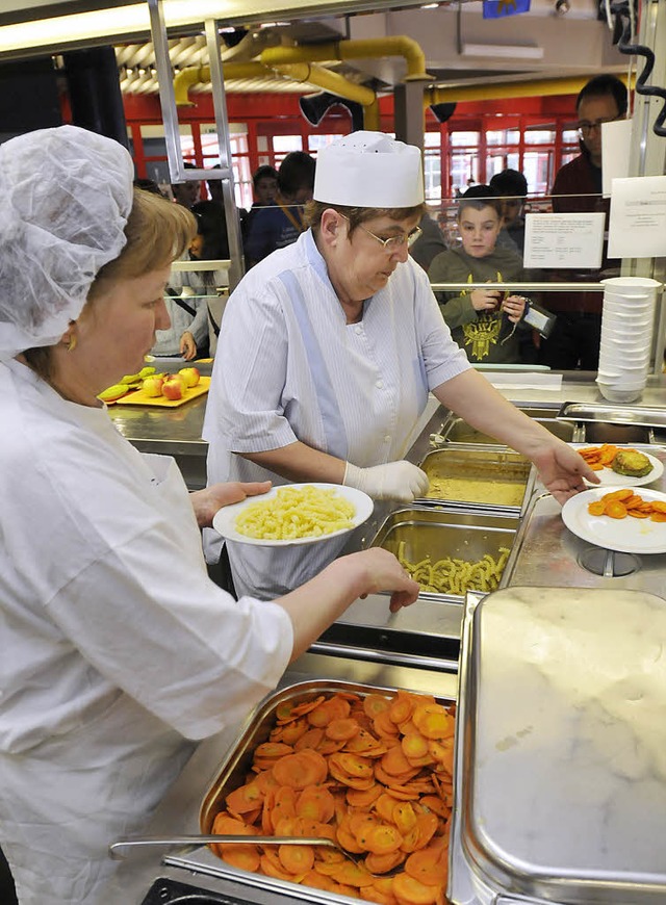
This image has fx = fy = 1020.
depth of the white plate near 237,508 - 1.63 meters
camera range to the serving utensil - 1.12 meters
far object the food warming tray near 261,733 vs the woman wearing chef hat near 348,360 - the woman wearing chef hat
